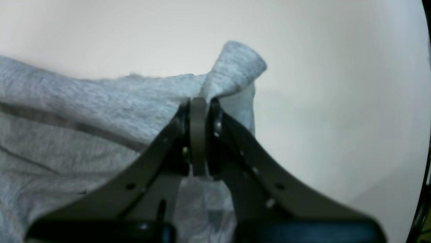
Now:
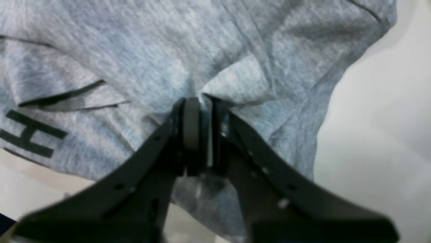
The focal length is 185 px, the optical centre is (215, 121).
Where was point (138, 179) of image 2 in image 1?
on the gripper
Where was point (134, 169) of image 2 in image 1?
on the gripper
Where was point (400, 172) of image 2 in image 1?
out of view
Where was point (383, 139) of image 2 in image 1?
out of view
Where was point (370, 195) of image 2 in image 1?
out of view
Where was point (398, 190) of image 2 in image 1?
out of view
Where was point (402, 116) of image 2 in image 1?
out of view
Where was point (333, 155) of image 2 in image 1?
out of view
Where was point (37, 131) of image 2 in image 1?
out of view
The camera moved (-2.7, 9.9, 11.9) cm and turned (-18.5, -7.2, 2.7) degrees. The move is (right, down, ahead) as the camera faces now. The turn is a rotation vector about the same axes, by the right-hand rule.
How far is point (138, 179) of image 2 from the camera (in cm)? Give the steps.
Same point in image 1: it moves with the camera, so can't triangulate
Depth by eye ~ 6.0 cm
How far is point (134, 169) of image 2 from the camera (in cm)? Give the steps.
Same point in image 1: it moves with the camera, so can't triangulate
Depth by eye ~ 6.4 cm
